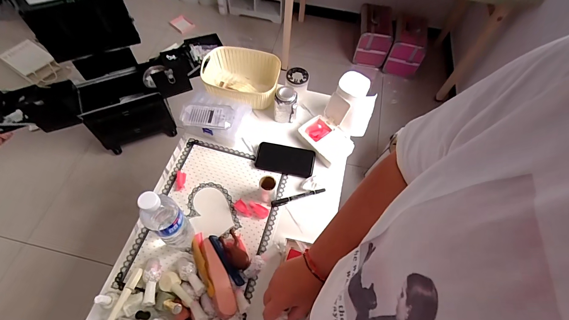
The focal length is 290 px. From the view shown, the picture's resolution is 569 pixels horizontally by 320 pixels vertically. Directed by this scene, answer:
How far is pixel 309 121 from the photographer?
2.648ft

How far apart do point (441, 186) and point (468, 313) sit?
0.353 ft

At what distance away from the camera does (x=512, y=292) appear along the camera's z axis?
0.564ft

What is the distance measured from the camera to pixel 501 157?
222 mm

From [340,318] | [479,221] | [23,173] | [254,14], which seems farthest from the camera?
[254,14]

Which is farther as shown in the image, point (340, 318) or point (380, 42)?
point (380, 42)

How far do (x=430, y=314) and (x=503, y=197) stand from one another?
0.10 metres

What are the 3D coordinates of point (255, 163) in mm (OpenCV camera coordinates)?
(-75, 10, 758)

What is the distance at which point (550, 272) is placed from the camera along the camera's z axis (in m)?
0.17

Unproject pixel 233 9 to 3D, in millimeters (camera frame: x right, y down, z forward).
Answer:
(-374, -1110, 2145)

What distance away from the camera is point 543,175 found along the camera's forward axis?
19.3cm

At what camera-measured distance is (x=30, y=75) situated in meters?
1.70

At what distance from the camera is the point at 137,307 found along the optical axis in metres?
0.56

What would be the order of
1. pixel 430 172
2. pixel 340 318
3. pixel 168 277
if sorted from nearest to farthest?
1. pixel 430 172
2. pixel 340 318
3. pixel 168 277

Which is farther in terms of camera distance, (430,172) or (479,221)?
(430,172)

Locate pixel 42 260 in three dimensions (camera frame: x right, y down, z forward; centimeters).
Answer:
(-110.6, 46.0, 133.2)

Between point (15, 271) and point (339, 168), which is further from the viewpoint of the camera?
point (15, 271)

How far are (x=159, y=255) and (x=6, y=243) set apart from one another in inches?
47.72

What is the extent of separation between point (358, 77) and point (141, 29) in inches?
77.93

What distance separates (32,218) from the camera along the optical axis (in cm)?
135.5

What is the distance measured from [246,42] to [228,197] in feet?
6.52

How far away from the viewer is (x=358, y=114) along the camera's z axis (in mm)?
774

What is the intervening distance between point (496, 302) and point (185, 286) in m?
0.55
